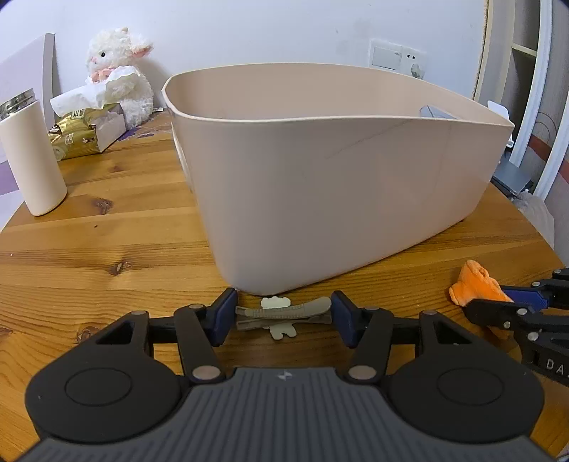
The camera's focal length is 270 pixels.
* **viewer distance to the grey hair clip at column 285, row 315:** 14.7 centimetres
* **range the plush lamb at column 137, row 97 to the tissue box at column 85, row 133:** 14.8 centimetres
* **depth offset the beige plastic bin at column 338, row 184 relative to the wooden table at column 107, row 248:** -8.3 centimetres
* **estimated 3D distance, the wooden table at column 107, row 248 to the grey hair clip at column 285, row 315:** 16.6 centimetres
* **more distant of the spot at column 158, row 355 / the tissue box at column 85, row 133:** the tissue box at column 85, row 133
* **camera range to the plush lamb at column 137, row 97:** 41.9 centimetres
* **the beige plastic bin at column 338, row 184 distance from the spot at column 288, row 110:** 20.6 centimetres
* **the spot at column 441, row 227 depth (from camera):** 20.1 centimetres
